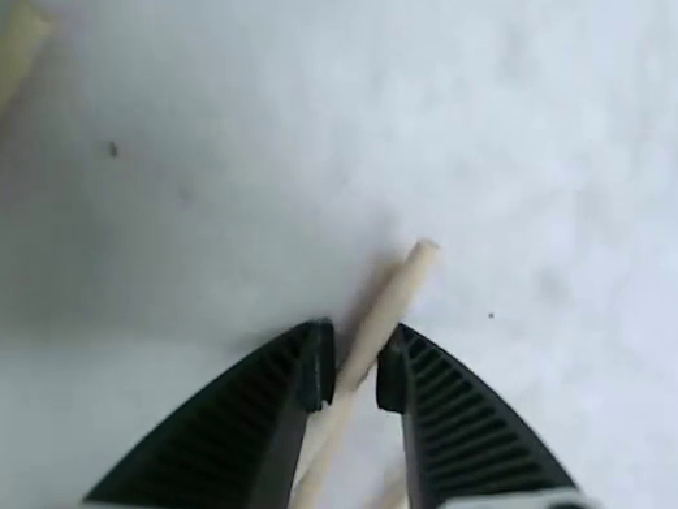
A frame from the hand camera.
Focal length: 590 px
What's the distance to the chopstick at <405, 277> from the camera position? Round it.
~5 inches
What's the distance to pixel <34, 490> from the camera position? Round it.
~6 inches
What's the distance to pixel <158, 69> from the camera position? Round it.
~4 inches
